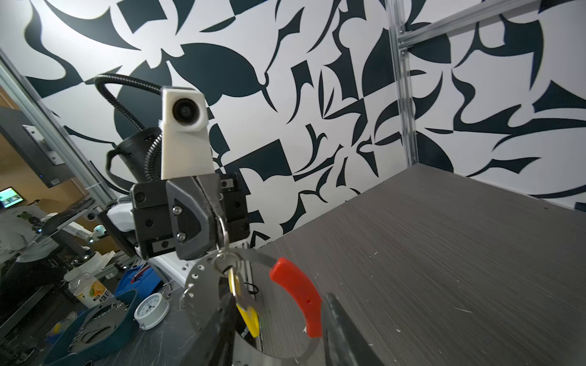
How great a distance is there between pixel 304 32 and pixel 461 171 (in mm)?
649

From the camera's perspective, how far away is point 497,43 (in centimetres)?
46.5

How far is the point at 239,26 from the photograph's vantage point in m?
0.574

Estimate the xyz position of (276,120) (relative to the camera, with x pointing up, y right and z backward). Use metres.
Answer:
(0.200, -0.011, -0.678)

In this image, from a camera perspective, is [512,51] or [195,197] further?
[512,51]

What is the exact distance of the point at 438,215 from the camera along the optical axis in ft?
1.802

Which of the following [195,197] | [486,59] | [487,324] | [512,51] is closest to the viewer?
[195,197]

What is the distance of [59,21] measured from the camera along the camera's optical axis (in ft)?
1.607

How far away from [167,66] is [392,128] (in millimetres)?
784

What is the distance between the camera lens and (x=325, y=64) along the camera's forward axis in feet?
2.161

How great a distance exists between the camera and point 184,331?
55.0cm

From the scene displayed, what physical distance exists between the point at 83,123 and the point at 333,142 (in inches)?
29.89

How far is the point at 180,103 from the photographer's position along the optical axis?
0.175 m

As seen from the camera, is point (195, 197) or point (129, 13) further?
point (129, 13)

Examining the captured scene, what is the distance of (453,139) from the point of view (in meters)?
0.648

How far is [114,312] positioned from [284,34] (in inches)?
37.81

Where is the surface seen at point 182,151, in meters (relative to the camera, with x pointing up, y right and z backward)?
(0.030, -0.094, -0.199)
